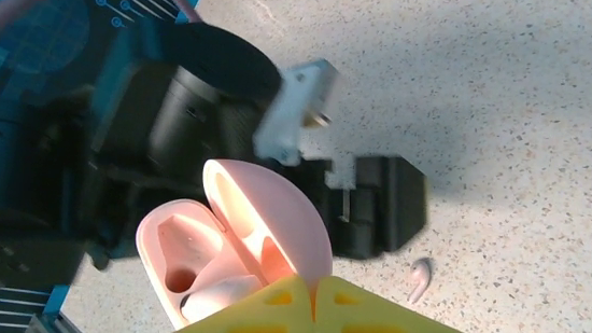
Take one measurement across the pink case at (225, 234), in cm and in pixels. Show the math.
Real size ≈ 4.6 cm
Opposite edges: (142, 260), (313, 207)
Apparent size = sqrt((313 - 142)^2 + (260 - 207)^2) = 179 px
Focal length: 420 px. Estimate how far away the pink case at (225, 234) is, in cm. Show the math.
Distance = focal length * real size / apparent size = 420 * 4.6 / 179 = 10.8 cm
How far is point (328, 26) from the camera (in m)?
0.528
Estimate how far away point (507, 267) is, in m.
0.298
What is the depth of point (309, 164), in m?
0.259
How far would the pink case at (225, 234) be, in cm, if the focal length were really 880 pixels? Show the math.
Distance = focal length * real size / apparent size = 880 * 4.6 / 179 = 22.6 cm
